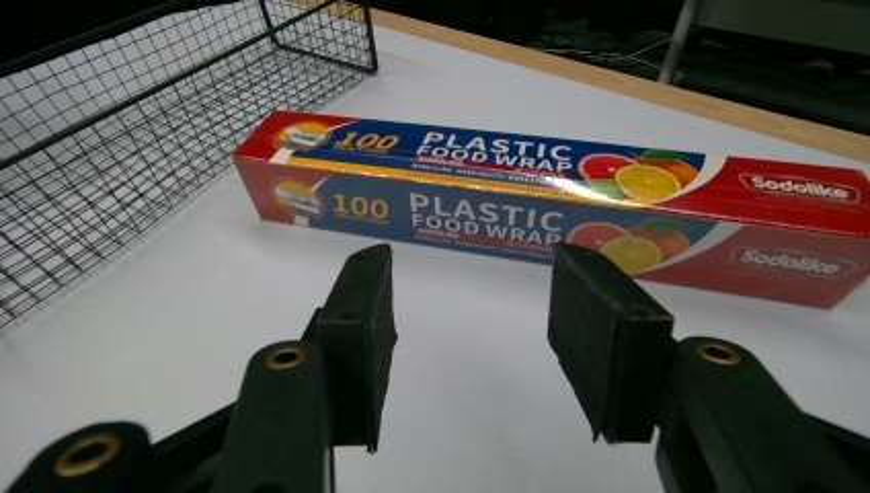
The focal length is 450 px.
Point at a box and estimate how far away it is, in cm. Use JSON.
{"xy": [747, 226], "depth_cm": 21.0}
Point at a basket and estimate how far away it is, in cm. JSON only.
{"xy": [146, 122], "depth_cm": 39.2}
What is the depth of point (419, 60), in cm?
44.7
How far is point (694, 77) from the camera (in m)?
1.669
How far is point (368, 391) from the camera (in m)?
0.073
